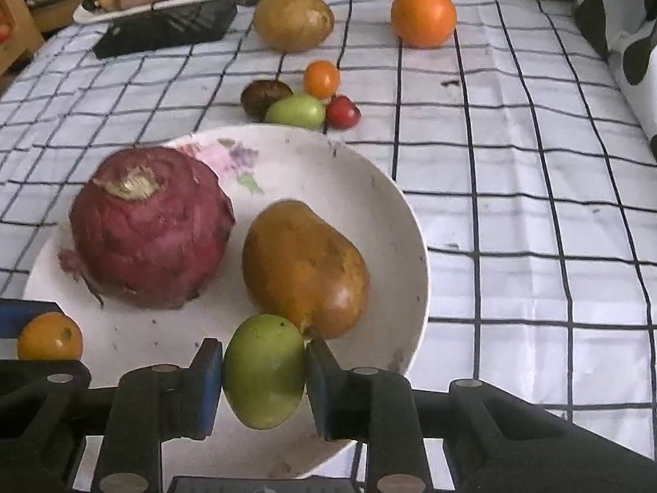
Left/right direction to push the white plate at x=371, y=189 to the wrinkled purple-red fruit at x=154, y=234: left.
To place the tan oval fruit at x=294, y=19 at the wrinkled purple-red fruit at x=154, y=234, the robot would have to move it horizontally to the left in the image.
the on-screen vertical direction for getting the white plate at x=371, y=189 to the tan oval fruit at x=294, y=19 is up
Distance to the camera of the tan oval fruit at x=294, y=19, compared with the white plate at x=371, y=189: farther.
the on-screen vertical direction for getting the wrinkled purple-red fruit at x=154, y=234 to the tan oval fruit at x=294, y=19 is up
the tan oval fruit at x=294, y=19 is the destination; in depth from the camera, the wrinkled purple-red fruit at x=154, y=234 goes farther
